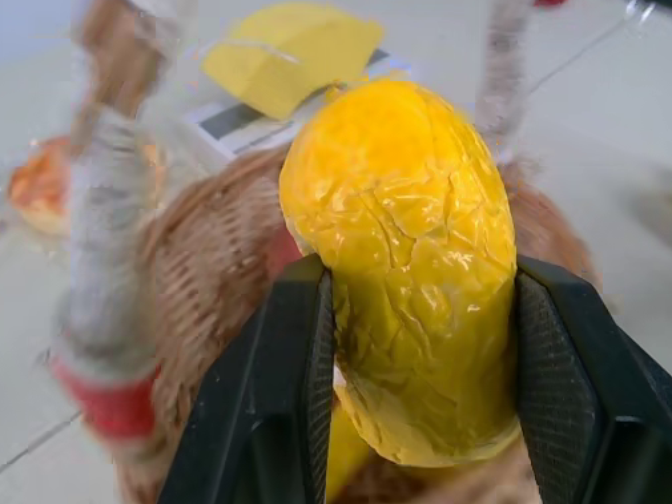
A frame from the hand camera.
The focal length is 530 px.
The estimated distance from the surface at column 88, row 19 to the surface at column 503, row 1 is 0.15 m.
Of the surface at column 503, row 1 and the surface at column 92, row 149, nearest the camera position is the surface at column 92, row 149.
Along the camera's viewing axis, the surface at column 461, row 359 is 0.09 m out.
